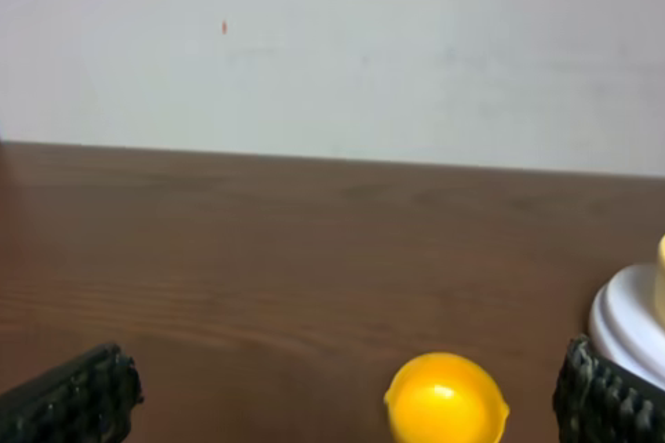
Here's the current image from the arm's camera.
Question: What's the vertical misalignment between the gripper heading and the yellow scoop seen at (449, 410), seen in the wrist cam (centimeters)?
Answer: Down 15 cm.

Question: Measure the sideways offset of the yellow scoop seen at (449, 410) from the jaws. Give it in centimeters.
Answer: Right 6 cm.

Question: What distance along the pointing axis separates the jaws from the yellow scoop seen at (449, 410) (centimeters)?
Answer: 12 cm.

